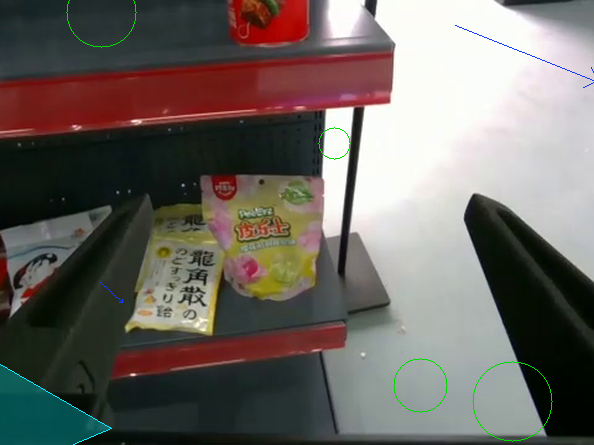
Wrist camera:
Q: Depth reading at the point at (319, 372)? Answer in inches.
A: 38.5in
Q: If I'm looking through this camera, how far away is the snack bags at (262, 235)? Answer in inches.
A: 23.1in
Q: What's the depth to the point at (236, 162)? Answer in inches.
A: 29.5in
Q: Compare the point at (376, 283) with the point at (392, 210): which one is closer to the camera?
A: the point at (376, 283)
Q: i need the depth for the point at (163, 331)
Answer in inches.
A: 23.9in
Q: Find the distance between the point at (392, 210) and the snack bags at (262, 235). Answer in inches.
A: 39.9in
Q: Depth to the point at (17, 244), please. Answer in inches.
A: 25.9in
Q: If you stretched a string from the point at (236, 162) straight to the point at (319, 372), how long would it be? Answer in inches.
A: 21.7in
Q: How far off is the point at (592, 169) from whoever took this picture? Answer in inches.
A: 67.6in
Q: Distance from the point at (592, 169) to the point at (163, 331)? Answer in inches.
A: 72.2in
